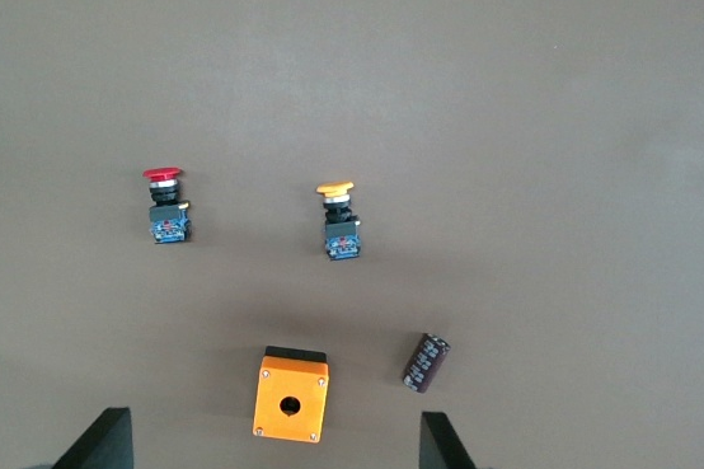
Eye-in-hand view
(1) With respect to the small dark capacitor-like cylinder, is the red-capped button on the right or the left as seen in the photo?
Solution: left
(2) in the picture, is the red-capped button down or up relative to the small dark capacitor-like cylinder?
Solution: up
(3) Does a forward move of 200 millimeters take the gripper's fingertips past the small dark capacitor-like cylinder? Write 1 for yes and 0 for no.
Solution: 0
